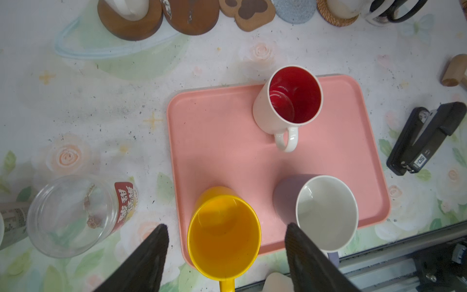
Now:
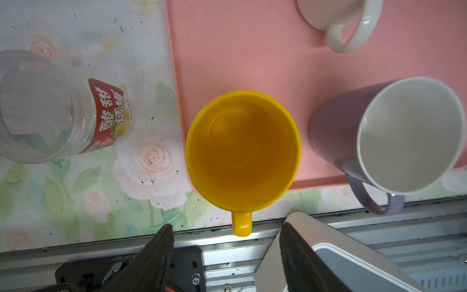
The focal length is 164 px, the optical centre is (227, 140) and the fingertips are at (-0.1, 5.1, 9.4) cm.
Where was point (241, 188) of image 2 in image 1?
[226, 259]
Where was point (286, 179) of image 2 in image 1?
[255, 251]
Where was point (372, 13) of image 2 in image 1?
[295, 133]
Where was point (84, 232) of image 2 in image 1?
out of view
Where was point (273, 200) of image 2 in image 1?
[247, 268]
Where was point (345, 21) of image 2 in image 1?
[283, 132]
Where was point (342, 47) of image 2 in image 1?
[284, 149]
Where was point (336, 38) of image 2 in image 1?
[280, 141]
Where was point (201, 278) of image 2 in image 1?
out of view
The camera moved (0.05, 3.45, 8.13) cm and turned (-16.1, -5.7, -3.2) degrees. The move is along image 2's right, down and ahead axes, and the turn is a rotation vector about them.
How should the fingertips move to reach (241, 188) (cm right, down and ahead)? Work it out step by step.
Same point in image 1: (226, 259)
Lens distortion: small, but non-square pixels can throw off triangulation
Estimated depth ~ 15.0 cm
Right of the camera ~ 1.3 cm
Down from the camera ~ 4.1 cm
Offset = (right, down, depth) - fingertips = (1.3, 4.1, 15.0) - (-0.1, 5.1, 9.4) = (1.4, -1.0, 5.6) cm
Between the fingers? no
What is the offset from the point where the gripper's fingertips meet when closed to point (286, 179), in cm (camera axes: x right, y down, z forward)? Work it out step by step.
Same point in image 1: (255, 251)
Lens distortion: small
Corrected for the turn = (255, 251) rotated by (16.1, 5.7, 3.2) degrees = (263, 196)
Parallax in x = 263 - 286 = -23 px
Pixels from centre = 263 - 227 = 36 px
Depth = (focal length * move right - pixels from centre * move ahead) / parallax = (164 * 0.05 - 36 * 8.13) / (-23) = (8.2 - 292.68) / (-23) = -284.48 / (-23) = 12.4 cm
Right of the camera ~ 4.5 cm
Down from the camera ~ 2.7 cm
Offset = (right, down, depth) - fingertips = (4.5, 2.7, 12.4) - (-0.1, 5.1, 9.4) = (4.6, -2.4, 3.0) cm
Between the fingers? no
